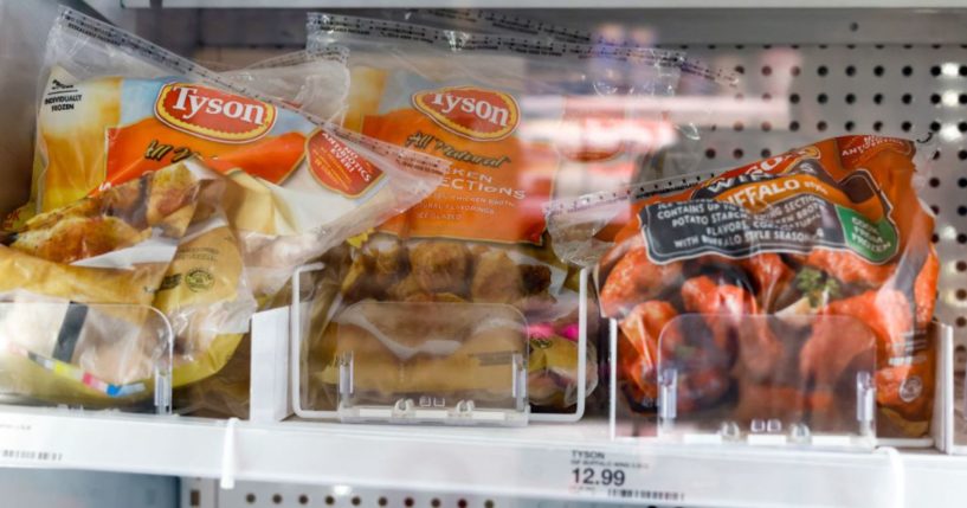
How far away does the price tag @ (614, 476) sit from the point where this was shot? Report lengths in centimeters. A rough figure will do. Leave out the unit. 101
Give an estimate of the overall length of the price tag @ (614, 476). Report lengths in centimeters. A rough figure will do. Leave out the unit. 9
